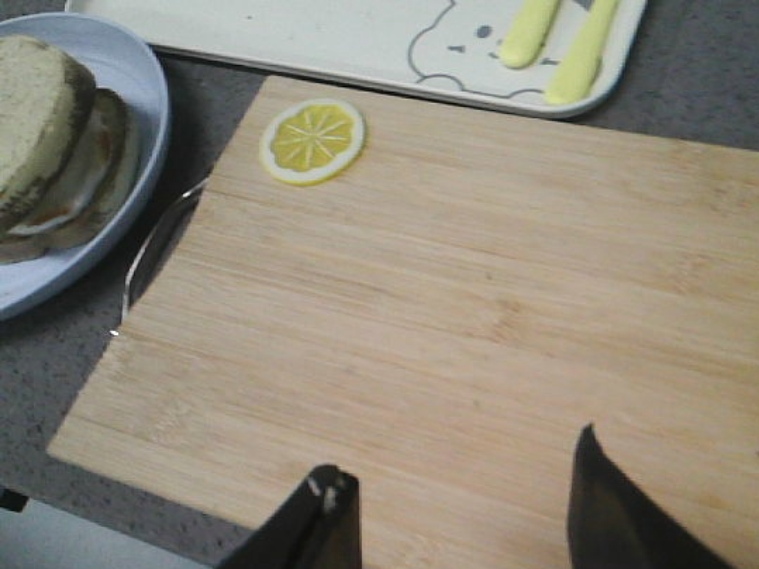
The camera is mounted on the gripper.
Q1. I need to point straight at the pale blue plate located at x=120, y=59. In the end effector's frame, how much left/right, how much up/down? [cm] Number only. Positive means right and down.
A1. (-20.9, -7.1)

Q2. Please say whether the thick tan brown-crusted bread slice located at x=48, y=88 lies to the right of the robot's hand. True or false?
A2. false

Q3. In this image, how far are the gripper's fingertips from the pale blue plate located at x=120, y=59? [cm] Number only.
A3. 42.7

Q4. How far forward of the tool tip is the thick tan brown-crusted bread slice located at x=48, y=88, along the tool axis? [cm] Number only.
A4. 27.4

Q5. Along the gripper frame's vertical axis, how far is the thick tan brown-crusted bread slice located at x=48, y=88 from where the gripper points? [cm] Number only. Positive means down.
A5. -5.7

